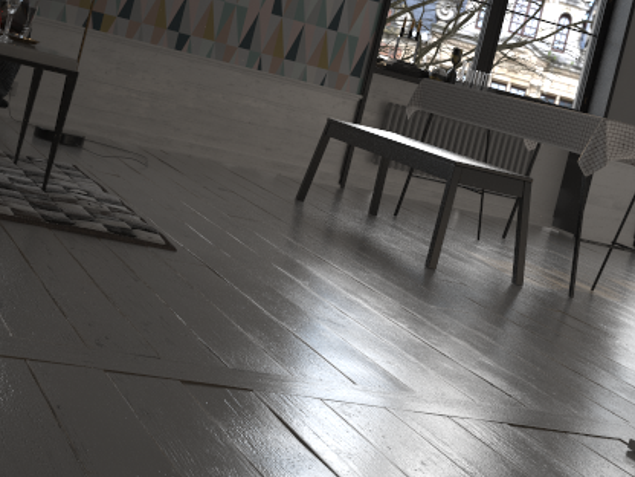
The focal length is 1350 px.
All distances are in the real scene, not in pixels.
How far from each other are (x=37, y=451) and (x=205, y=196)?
4.09m

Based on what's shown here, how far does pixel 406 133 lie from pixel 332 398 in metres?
6.00

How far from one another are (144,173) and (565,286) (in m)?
2.08

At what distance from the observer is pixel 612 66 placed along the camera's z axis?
30.0 ft

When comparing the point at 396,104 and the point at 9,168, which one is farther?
the point at 396,104

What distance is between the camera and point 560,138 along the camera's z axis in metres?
5.98

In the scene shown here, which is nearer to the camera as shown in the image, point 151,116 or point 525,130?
point 525,130

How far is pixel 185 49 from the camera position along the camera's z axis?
8079mm

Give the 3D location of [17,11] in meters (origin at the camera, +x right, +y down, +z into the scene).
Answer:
(-1.16, -0.89, 5.32)

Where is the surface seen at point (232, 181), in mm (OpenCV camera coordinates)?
(-447, -309, 7269)

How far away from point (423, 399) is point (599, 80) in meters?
6.48

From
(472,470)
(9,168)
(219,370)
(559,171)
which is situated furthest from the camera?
(559,171)

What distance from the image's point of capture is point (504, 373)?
12.2 ft

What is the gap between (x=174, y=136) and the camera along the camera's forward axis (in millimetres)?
8160

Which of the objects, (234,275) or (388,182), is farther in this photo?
(388,182)

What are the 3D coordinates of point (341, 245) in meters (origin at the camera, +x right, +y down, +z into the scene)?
(0.10, 0.03, 5.68)

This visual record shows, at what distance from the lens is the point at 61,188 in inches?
202

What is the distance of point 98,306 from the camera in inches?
133

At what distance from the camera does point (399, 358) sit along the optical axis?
11.8 feet

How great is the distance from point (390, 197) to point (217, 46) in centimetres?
150

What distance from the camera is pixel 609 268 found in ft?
24.9

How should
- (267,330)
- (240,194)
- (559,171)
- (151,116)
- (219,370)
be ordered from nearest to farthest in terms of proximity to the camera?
(219,370)
(267,330)
(240,194)
(151,116)
(559,171)

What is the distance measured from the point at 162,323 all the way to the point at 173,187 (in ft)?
9.91
